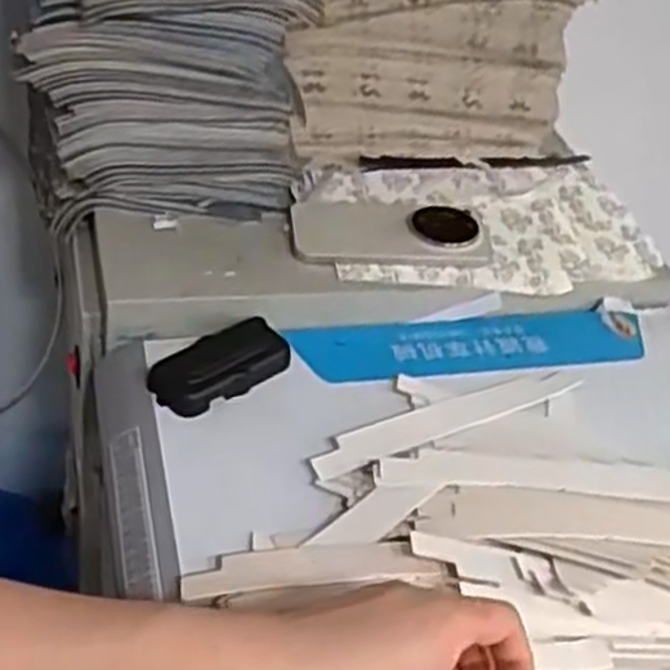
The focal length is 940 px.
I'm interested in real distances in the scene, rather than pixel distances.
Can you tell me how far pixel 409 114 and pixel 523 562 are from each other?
1.447 feet

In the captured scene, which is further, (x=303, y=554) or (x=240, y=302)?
(x=240, y=302)

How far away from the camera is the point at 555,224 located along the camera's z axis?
0.848 m

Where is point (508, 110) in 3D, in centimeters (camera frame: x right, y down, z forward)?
(15.1, -19.9, 87.2)

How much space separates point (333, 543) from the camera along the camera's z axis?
0.586 metres

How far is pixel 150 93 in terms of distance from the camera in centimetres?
71.2

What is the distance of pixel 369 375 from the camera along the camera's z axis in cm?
72.6

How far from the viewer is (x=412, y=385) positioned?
28.15 inches

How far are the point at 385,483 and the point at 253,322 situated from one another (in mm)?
182

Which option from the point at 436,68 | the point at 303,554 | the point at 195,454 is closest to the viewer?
the point at 303,554

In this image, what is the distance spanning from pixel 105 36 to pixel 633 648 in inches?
21.05

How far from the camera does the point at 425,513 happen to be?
59.8cm

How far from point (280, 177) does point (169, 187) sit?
96 millimetres

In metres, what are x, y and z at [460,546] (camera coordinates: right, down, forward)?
(0.075, 0.129, 0.581)

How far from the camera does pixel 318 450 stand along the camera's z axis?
0.655 m

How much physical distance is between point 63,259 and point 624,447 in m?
0.634

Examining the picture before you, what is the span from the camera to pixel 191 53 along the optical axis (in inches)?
27.78

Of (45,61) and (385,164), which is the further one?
(385,164)

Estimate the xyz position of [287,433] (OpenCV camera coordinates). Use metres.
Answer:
(-0.034, 0.070, 0.663)

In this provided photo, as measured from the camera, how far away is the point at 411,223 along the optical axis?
31.31 inches

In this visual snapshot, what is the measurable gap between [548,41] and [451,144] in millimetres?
129

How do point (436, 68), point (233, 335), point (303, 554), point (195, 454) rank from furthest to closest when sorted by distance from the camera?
point (436, 68) > point (233, 335) > point (195, 454) > point (303, 554)
